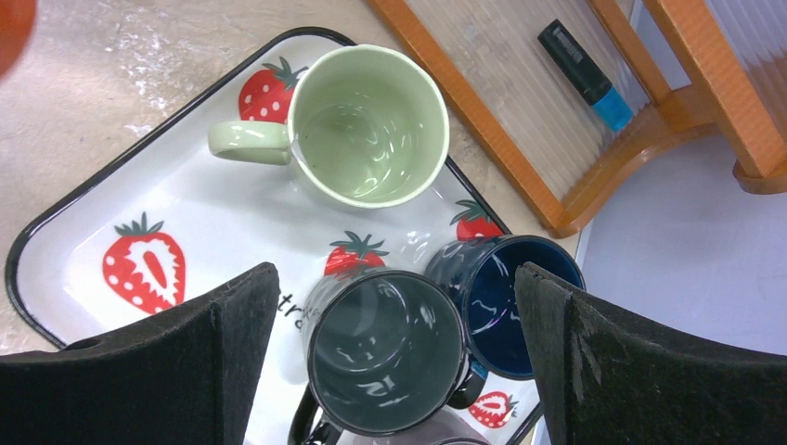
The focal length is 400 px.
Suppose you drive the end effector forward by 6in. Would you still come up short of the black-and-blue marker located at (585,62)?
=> yep
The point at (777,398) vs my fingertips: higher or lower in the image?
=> In the image, the point at (777,398) appears lower than the fingertips.
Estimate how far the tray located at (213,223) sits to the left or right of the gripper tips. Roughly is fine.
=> Approximately 5in to the left.
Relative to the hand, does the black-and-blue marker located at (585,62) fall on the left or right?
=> The answer is right.
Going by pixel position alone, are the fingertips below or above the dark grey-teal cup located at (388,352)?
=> The fingertips appear above the dark grey-teal cup located at (388,352) in the 2D image.
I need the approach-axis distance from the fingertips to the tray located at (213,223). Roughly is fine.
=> Estimated 3in.
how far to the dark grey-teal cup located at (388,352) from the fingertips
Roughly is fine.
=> Something like 7in.
